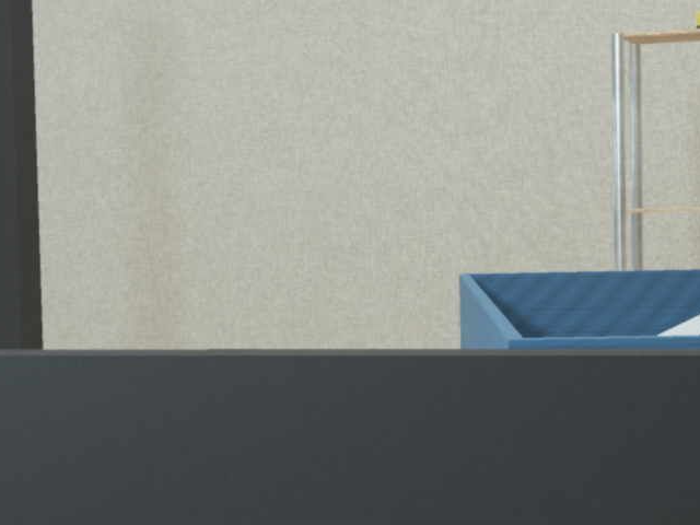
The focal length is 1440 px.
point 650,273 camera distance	1.3 m
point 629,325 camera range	1.3 m
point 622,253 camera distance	2.5 m
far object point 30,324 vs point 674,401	Point 30,324
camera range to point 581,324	1.3 m
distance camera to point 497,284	1.3 m
